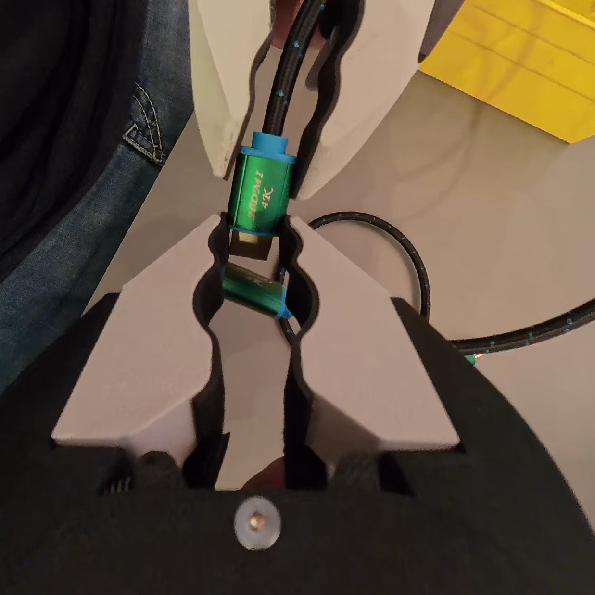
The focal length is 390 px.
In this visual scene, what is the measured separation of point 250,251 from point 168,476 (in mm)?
83

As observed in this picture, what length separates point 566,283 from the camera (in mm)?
360

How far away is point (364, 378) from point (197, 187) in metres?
0.241

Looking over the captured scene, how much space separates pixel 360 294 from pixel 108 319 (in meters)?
0.059

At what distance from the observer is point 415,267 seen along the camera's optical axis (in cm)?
32.2

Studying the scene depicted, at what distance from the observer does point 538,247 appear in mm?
357

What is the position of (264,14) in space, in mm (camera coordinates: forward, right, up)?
(101, -9, 80)

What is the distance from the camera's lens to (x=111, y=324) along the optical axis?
0.269 ft

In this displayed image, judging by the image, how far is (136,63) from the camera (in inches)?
10.73

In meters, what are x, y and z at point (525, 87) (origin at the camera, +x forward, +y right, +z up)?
(0.331, 0.189, 0.178)

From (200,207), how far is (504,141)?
0.934ft

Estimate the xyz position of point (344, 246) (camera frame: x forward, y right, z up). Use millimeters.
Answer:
(307, 35, 42)

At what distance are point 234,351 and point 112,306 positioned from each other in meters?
0.190

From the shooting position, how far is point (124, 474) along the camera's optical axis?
0.206 feet

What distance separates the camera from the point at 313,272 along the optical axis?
10.3cm

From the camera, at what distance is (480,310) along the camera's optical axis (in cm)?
33.3

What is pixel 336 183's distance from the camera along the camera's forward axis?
1.024ft
